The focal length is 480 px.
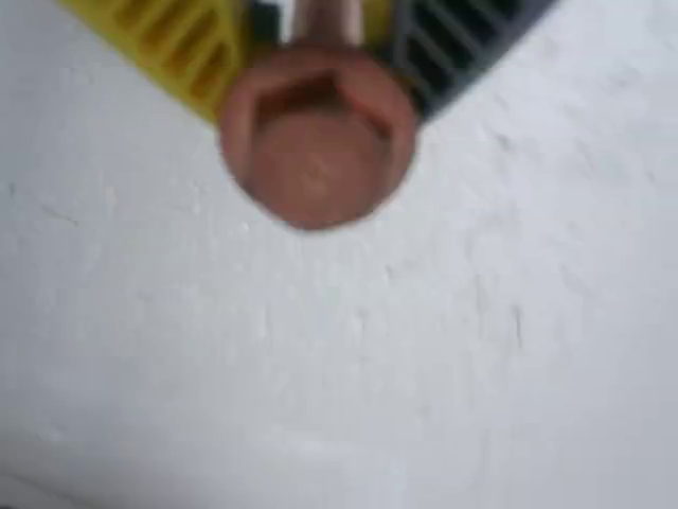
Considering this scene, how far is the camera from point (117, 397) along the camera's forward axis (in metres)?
0.30

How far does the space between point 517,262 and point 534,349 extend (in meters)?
0.05

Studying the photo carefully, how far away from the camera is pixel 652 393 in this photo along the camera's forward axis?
10.70 inches

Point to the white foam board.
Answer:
(350, 362)

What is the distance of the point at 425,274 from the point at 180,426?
6.92 inches

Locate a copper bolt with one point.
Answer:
(316, 148)

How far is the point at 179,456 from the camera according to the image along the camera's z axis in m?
0.30

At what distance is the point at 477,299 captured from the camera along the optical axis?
283 millimetres

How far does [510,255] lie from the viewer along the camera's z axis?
0.28 metres

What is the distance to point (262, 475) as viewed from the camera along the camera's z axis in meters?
0.29

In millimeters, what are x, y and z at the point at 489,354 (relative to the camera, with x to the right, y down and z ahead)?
(94, 62, 281)

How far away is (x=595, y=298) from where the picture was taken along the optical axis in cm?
27.7

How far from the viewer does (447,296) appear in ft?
0.94

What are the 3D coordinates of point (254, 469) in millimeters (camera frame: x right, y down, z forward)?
(-44, 133, 292)
